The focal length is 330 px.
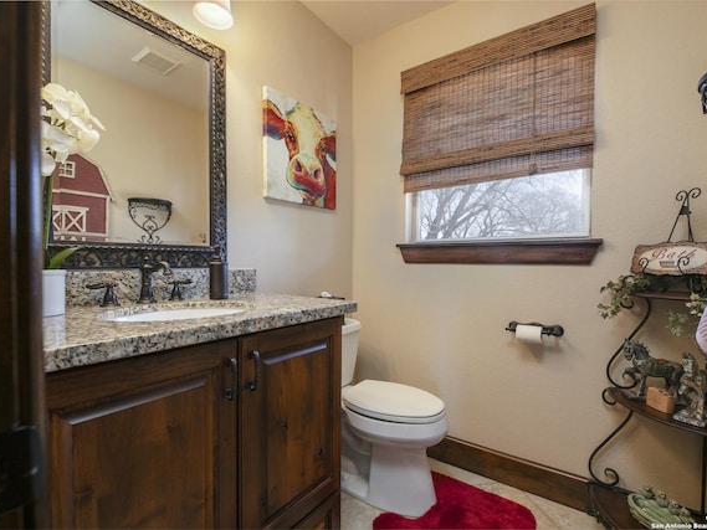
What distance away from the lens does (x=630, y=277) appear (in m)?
1.31

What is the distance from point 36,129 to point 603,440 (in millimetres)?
2005

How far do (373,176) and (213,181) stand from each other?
1.02m

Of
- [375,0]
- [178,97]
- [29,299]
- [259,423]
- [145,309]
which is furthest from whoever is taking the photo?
[375,0]

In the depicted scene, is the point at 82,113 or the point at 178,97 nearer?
the point at 82,113

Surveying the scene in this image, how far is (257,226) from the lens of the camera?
65.4 inches

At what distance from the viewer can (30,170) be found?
0.29 metres

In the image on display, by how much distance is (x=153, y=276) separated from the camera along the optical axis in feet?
4.20

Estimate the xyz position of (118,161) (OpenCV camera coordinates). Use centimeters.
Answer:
(-84, -37, 122)

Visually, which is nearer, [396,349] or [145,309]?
[145,309]

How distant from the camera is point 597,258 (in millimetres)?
1457

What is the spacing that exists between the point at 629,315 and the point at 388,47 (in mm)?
1956

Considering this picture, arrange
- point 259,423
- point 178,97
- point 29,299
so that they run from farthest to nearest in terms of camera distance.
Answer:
point 178,97
point 259,423
point 29,299

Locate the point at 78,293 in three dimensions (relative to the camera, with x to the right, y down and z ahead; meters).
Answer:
(-0.88, 0.09, 1.10)

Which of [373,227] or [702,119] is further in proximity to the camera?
[373,227]

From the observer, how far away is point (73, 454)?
64 centimetres

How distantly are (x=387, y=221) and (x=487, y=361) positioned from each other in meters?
0.99

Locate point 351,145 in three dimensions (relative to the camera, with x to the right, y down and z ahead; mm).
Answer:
(-13, -788, 2208)

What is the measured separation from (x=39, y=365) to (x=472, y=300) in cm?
175

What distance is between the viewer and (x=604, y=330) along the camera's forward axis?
4.74 ft

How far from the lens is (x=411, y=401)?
1.48 m

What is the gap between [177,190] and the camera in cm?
137

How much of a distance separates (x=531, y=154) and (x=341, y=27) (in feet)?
4.56
